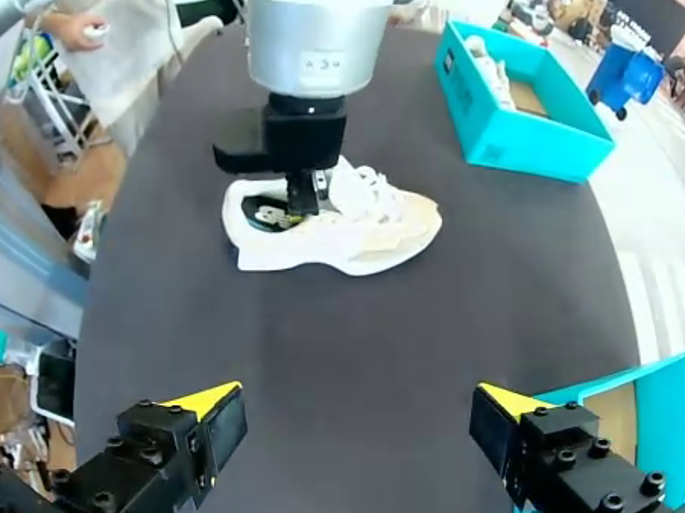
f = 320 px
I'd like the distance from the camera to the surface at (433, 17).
36.4 inches

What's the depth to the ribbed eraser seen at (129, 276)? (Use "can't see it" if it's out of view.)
can't see it

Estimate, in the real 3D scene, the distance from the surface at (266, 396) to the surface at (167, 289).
8.2 inches

